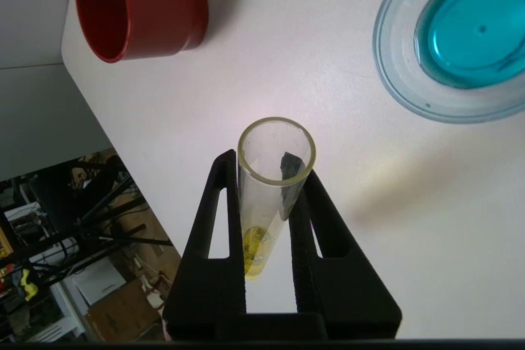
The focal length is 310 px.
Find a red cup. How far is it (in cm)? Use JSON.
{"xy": [141, 26], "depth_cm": 24.1}
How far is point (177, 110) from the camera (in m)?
0.372
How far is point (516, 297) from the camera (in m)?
0.204
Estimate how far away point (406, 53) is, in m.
0.197
